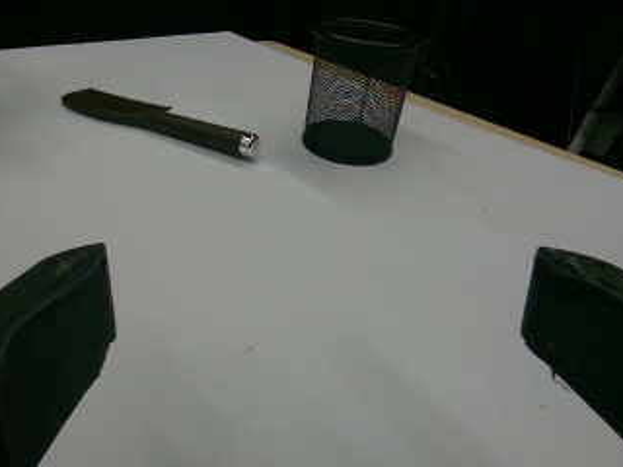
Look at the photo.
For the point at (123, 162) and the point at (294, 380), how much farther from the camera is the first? 131mm
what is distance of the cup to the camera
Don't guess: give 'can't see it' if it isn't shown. 329mm
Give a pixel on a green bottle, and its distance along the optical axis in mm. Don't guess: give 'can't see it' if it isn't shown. can't see it
